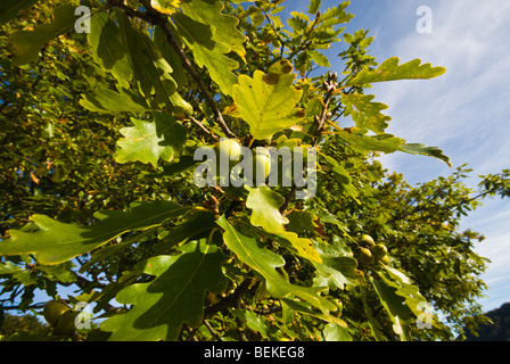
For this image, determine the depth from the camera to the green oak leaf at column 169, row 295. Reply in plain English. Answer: Roughly 6.6 inches.
